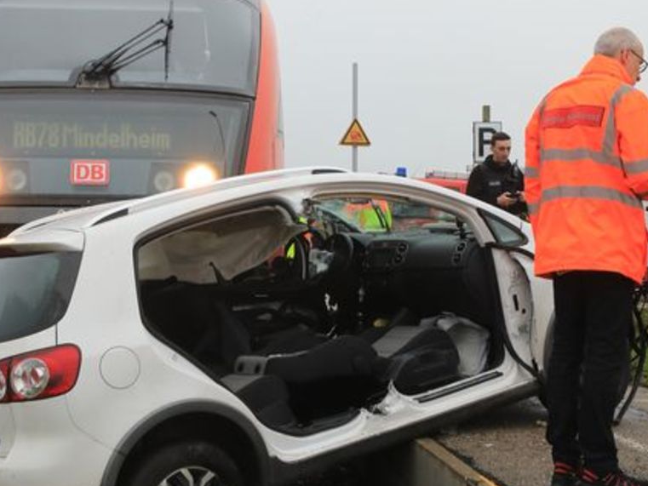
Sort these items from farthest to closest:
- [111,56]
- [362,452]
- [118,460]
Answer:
1. [111,56]
2. [362,452]
3. [118,460]

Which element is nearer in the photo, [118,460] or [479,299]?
[118,460]

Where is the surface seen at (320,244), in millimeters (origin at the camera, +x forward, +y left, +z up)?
(6484, 21, -10)

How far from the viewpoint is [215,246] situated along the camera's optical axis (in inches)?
218

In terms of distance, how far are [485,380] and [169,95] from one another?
9.67 feet

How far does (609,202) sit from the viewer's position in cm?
412

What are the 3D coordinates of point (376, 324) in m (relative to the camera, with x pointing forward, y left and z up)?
(6.18, -0.33, -0.51)

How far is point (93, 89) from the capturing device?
22.2 feet

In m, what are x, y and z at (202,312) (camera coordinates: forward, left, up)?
(5.25, 0.64, -0.36)

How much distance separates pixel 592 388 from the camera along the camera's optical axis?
4.16m

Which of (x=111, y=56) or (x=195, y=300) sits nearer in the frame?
(x=195, y=300)

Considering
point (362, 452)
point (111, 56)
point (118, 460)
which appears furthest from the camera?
point (111, 56)

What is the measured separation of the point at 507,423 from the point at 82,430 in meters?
2.70

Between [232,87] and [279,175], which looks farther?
[232,87]

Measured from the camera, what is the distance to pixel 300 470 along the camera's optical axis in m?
4.52

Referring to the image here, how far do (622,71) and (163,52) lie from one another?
369 cm

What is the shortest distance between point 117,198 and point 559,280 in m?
3.35

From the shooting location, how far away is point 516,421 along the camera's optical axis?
5743 millimetres

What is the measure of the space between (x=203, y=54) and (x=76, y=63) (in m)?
0.88

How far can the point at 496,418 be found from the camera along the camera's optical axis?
582 cm

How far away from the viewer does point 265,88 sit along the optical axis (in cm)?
711

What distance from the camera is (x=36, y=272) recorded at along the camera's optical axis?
4169 mm

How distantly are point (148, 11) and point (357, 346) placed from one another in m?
3.29
